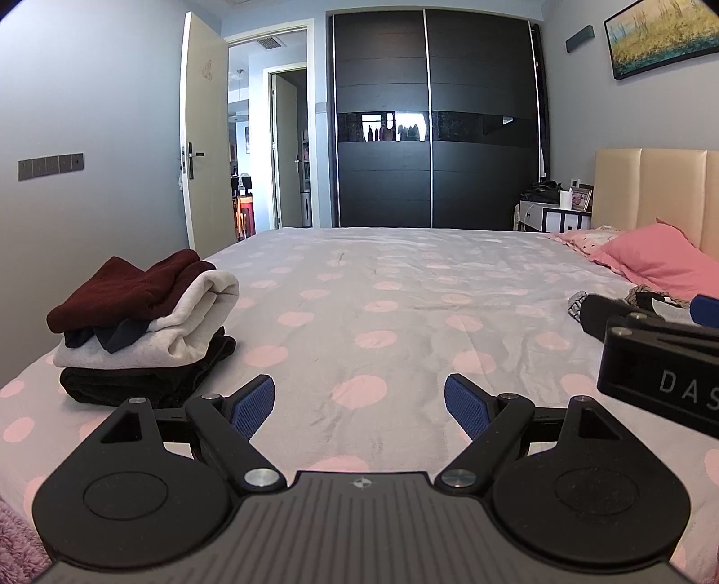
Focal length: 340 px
(1) Report the point-to-point distance between the dark sliding wardrobe seen at x=431, y=121 and the open door seen at x=202, y=152. Report lengths in cm. Digits only.
Solution: 172
(2) I need to know if the dark sliding wardrobe seen at x=431, y=121 is closer than 130 centimetres to the camera.
Solution: No.
(3) Along the viewing direction, how far away is the surface at x=312, y=283? Report lengths in cm. Digits only.
Solution: 88
(4) What distance is the surface at x=105, y=114 from the camera at? Report lengths in cm. Digits only.
Solution: 119
